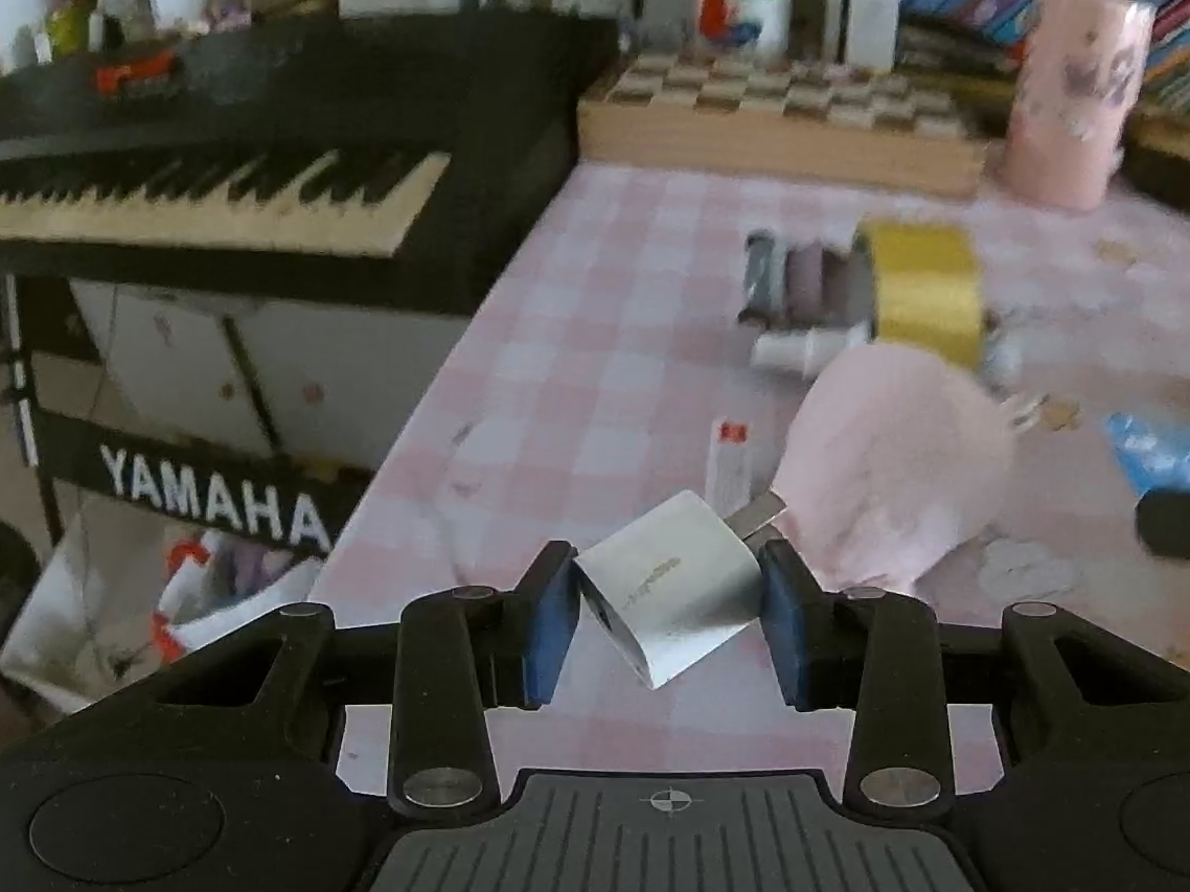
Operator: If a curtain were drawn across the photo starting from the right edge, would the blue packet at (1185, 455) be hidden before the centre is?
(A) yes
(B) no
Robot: A
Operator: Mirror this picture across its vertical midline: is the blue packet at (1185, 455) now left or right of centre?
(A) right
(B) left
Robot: B
